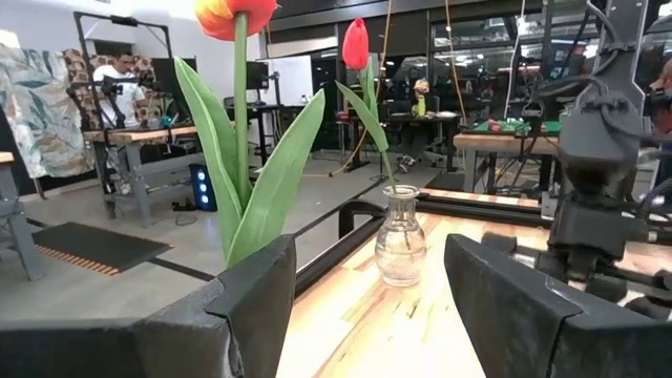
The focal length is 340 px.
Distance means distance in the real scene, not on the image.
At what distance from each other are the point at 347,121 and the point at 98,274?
139.40 inches

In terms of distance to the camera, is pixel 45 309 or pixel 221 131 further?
pixel 45 309

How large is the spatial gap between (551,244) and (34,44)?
5.246m

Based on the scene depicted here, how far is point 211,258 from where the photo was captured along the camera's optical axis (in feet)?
8.063

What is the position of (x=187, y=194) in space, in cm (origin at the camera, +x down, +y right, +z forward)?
(2.6, -158.6, 353.4)

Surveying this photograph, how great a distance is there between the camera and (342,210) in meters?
0.721

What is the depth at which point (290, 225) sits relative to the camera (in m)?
3.065

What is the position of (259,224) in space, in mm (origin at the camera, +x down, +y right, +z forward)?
(11, -28, 118)

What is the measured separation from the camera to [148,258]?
2.470 m

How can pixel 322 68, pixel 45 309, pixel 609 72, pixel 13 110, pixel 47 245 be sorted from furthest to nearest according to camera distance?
pixel 322 68 > pixel 13 110 > pixel 47 245 > pixel 45 309 > pixel 609 72

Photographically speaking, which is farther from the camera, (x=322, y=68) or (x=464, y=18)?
(x=322, y=68)

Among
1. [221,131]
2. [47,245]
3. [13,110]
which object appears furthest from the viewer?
[13,110]

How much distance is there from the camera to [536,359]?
64 mm

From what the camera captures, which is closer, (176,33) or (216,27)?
(216,27)

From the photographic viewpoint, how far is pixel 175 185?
3411 millimetres

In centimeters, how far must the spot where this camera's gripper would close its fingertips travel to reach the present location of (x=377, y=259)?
38.2

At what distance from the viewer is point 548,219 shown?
2.108 feet

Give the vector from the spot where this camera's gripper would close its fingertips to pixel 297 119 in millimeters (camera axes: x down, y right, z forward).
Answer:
(-45, -25, 13)

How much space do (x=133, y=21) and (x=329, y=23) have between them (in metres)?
2.837

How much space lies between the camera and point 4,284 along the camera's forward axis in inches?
86.03

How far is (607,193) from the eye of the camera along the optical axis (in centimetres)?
32.6

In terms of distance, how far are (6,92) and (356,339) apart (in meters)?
4.704

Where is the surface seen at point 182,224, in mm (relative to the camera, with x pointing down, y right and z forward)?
(294, -1450, 3121)

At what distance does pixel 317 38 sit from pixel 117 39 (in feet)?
9.240

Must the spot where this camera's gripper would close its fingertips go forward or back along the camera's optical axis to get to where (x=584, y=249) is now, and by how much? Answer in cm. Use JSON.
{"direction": "forward", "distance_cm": 21.4}

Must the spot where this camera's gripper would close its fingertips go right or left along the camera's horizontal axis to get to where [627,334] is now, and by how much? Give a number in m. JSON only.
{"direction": "right", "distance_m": 0.029}

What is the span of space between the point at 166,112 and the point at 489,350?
12.710 feet
